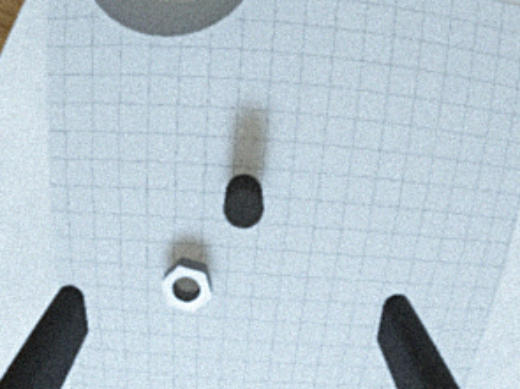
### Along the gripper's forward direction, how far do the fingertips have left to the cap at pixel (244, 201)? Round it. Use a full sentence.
The fingertips would draw level with the cap at pixel (244, 201) after a forward move of 9 centimeters.

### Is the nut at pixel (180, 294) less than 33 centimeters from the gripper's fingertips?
Yes

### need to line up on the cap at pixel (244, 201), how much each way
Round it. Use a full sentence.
Centering the claw on the cap at pixel (244, 201) means moving it 0 centimeters right and 1 centimeter up.

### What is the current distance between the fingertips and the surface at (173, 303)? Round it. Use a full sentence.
The gap between the jaw tips and the surface at (173, 303) is about 13 centimeters.

